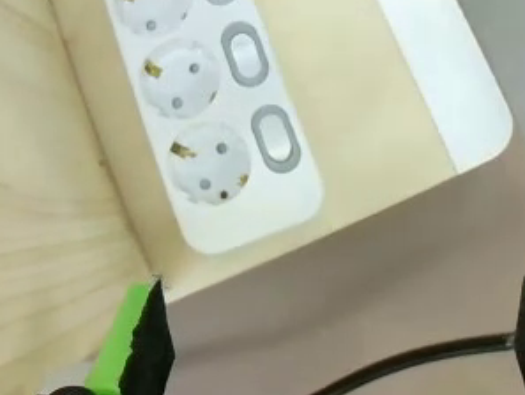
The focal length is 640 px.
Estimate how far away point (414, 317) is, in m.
0.370
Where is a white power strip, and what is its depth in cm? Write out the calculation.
Location: (225, 131)
Opposite edges: (135, 93), (270, 43)
Apparent size = sqrt((270 - 135)^2 + (93 - 43)^2) = 144 px
Actual size: about 6.8 cm
Distance from the camera = focal length * actual size / apparent size = 640 * 6.8 / 144 = 30.2 cm
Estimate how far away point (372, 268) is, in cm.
37.2
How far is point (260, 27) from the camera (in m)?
0.293
